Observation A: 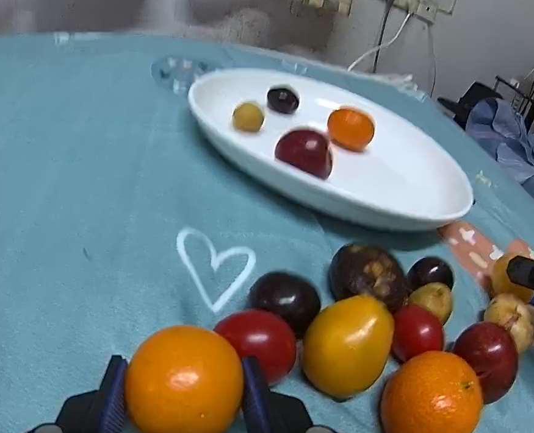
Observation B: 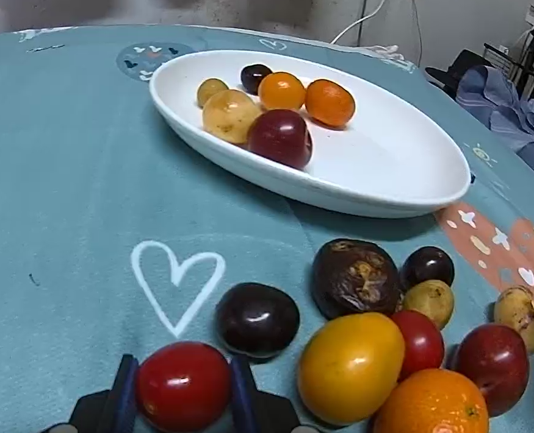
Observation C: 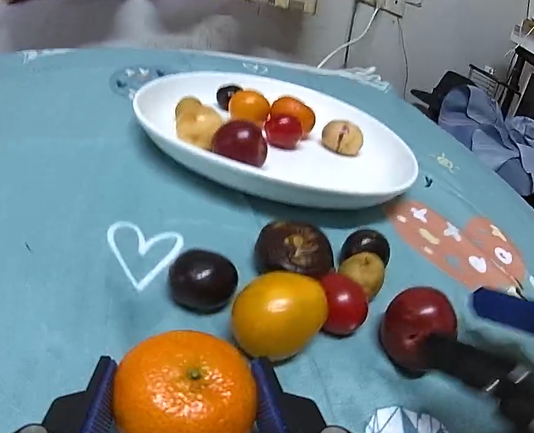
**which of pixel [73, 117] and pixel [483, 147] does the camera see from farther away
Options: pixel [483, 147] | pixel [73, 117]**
pixel [483, 147]

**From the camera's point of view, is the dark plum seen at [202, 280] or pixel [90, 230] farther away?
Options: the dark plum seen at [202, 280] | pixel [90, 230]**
pixel [90, 230]

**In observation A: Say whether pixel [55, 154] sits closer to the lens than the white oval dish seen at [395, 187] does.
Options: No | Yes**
Yes

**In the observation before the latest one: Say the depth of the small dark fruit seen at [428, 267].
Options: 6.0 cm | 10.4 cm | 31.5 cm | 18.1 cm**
18.1 cm

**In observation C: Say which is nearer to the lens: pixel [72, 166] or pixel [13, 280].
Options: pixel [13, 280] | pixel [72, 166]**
pixel [13, 280]

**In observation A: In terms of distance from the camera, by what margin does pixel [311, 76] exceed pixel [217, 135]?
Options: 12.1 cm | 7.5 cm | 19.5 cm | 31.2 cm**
31.2 cm

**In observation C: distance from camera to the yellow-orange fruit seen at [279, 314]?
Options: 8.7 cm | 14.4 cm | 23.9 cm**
14.4 cm

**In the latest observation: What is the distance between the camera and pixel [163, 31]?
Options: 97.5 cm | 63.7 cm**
97.5 cm

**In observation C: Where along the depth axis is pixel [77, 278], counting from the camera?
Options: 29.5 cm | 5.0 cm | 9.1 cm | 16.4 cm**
16.4 cm

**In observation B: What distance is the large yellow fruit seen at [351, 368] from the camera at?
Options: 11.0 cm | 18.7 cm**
11.0 cm

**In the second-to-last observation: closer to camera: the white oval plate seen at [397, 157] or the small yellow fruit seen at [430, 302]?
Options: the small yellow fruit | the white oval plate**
the small yellow fruit

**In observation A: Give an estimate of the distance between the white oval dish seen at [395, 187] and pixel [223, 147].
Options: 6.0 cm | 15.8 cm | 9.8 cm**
15.8 cm

